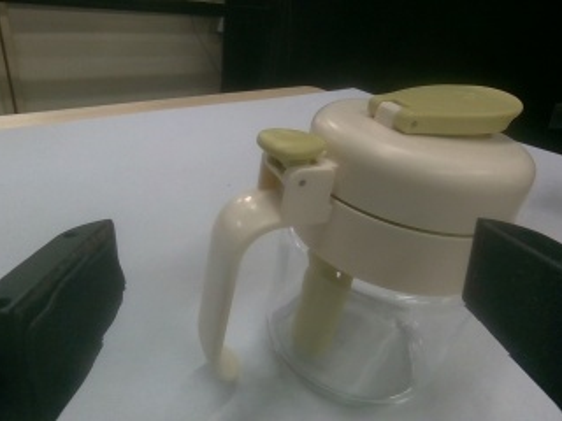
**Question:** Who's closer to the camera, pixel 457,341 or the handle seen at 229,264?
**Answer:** handle seen at 229,264

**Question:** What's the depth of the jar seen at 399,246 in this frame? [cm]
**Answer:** 12.2

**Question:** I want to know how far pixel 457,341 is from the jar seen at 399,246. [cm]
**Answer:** 12.9

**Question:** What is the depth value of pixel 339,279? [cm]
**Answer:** 15.0

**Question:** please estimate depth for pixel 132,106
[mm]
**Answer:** 522

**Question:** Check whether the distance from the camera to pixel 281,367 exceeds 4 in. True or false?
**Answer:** true

